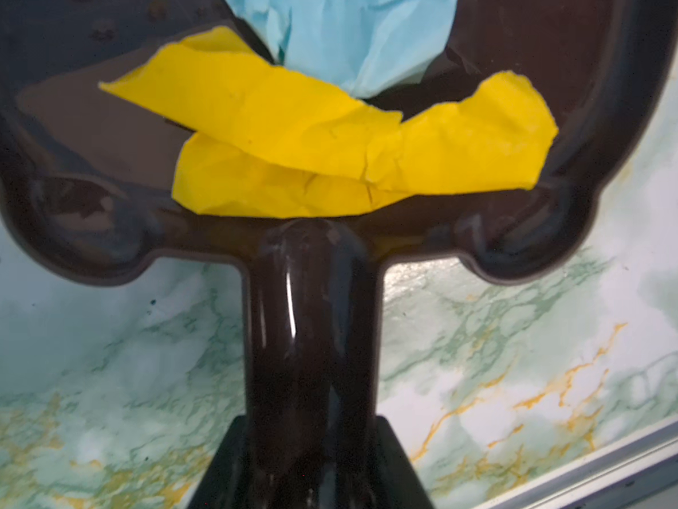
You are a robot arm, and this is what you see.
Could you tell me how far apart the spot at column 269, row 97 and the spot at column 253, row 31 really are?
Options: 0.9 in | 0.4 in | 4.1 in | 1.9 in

0.9 in

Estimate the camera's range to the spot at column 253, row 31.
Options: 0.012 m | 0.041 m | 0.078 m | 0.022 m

0.078 m

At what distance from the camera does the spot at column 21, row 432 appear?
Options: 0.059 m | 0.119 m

0.119 m

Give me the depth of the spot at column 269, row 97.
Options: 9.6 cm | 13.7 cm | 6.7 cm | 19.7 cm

6.7 cm

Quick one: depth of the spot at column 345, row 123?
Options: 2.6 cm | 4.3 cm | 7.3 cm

7.3 cm

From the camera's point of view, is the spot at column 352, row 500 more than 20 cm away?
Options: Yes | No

No

